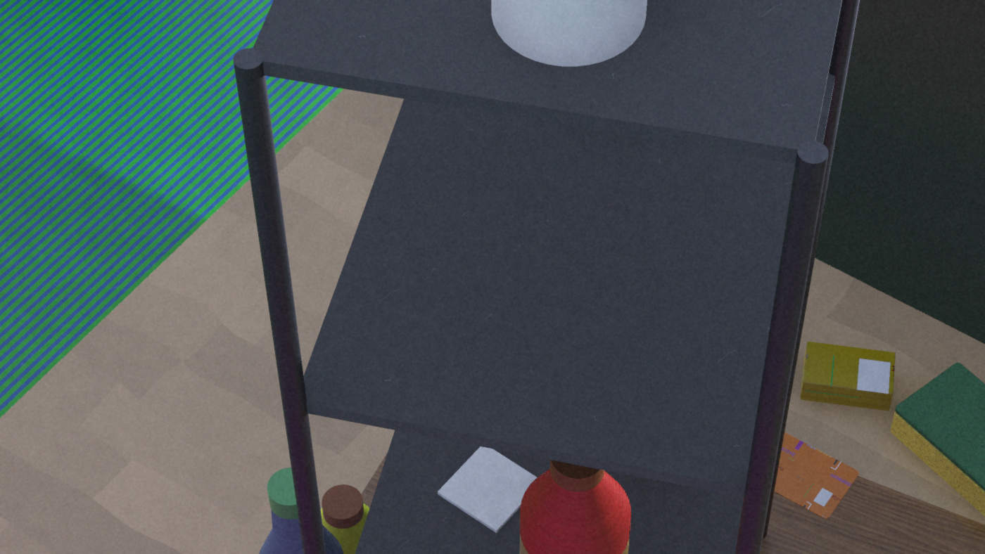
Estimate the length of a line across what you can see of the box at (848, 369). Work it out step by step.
Actual size ≈ 4.8 cm
Edge pixels: (844, 404), (852, 346)
Size in the image = sqrt((852 - 844)^2 + (404 - 346)^2) = 59 px
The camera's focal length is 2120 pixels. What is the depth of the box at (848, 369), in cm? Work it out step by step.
Distance = focal length * actual size / size in the image = 2120 * 4.8 / 59 = 172.5 cm
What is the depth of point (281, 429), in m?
1.71
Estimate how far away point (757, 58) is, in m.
0.91
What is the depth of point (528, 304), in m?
1.14
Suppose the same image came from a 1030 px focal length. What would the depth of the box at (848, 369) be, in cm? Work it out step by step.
Distance = focal length * actual size / size in the image = 1030 * 4.8 / 59 = 83.8 cm
